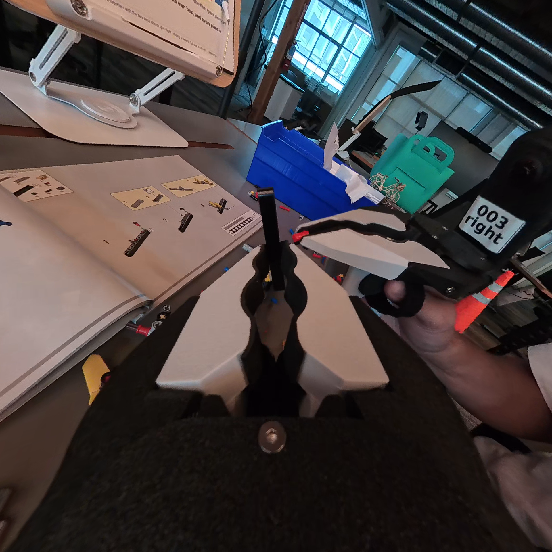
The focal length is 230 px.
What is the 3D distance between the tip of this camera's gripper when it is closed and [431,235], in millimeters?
123

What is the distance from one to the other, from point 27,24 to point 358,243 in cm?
298.0

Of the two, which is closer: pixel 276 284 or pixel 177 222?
pixel 276 284

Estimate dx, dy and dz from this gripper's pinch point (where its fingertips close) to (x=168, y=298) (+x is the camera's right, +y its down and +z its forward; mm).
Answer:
(-98, 35, 57)

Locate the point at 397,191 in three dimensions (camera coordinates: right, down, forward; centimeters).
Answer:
(60.4, -42.3, 115.4)

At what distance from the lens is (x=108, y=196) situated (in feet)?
0.838

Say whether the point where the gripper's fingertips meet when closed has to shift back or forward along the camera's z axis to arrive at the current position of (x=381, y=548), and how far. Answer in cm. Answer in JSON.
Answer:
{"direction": "back", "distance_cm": 11.6}

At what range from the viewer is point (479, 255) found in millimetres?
184

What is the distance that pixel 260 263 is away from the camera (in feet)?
0.393

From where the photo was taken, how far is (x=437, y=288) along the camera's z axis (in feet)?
0.486

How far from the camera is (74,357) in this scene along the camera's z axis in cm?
14.2

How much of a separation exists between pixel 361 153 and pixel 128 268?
3.187 metres

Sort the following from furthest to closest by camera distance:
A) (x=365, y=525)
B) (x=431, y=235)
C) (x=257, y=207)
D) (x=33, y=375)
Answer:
1. (x=257, y=207)
2. (x=431, y=235)
3. (x=33, y=375)
4. (x=365, y=525)

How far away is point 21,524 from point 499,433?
58.2cm

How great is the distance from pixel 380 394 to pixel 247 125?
93.0 centimetres

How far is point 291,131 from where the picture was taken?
1.900ft

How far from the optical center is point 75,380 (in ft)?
0.469

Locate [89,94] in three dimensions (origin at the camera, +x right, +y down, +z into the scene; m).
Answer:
(-0.313, -0.306, 0.390)

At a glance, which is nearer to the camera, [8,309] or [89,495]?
[89,495]

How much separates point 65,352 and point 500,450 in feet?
1.520

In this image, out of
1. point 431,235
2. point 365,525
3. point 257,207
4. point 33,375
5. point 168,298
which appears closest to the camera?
point 365,525

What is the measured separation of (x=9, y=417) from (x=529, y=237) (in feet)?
1.119

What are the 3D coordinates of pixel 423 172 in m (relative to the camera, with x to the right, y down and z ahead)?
(0.736, -0.517, 1.152)

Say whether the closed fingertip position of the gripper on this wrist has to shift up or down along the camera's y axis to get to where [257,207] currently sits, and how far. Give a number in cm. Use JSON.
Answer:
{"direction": "up", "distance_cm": 11.1}

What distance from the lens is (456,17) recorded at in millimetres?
3732

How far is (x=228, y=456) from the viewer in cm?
4.7

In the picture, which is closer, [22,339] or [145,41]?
[22,339]
